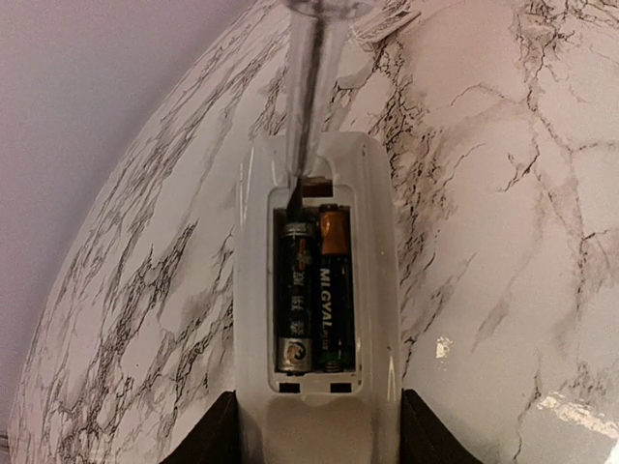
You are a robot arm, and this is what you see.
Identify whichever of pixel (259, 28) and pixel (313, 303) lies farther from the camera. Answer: Pixel (259, 28).
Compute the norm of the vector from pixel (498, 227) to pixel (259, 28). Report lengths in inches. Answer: About 16.1 inches.
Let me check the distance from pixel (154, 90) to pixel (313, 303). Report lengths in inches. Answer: About 21.1 inches.
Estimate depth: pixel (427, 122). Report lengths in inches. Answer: About 6.0 inches.
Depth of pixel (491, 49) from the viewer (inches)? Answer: About 6.0 inches.
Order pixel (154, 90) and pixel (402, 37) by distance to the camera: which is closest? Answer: Pixel (402, 37).
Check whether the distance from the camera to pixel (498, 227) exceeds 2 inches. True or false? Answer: True.
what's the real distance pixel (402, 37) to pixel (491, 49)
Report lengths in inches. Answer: About 2.8 inches.
